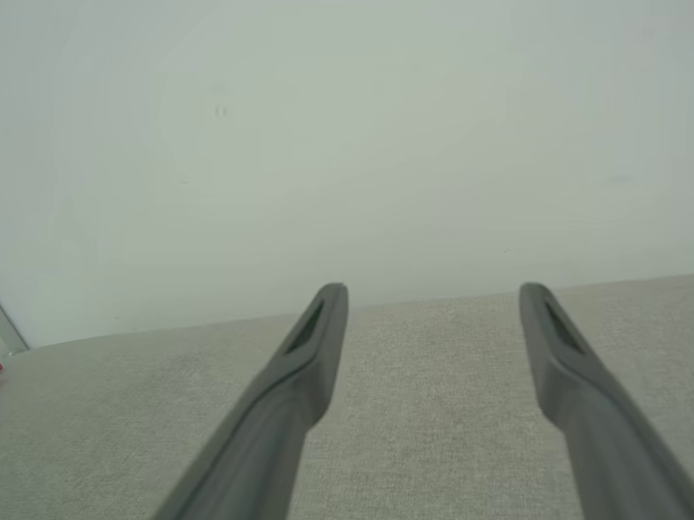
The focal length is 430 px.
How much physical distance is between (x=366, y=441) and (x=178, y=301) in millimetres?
621

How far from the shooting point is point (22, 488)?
36.4cm

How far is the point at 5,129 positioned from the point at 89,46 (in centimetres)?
23.5

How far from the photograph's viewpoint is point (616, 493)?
0.055 meters

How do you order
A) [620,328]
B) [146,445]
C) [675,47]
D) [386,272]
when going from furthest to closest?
[386,272], [675,47], [146,445], [620,328]

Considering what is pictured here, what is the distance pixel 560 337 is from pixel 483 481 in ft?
0.660

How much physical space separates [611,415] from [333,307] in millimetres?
61

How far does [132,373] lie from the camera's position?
502 mm

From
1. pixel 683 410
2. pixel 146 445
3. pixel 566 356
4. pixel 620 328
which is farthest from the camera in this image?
pixel 146 445

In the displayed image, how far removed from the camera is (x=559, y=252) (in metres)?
0.589

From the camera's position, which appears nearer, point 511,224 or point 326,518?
point 326,518

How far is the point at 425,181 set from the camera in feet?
2.009

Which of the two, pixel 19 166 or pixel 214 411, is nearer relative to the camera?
pixel 214 411

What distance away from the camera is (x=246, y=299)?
787mm

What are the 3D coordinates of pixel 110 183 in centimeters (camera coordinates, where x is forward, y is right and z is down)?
(77.6, -38.0, -12.4)

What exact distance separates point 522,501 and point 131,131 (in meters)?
0.738

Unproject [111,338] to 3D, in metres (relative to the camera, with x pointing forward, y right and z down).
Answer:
(0.662, -0.326, 0.111)

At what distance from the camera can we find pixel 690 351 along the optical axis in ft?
0.940

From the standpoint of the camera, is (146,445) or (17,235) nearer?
(146,445)

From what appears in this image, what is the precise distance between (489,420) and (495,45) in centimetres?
46.2

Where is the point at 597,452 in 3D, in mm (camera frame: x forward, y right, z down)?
(61, 39, 31)

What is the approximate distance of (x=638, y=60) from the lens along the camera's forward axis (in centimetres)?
47.4

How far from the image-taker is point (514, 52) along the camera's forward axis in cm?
51.7
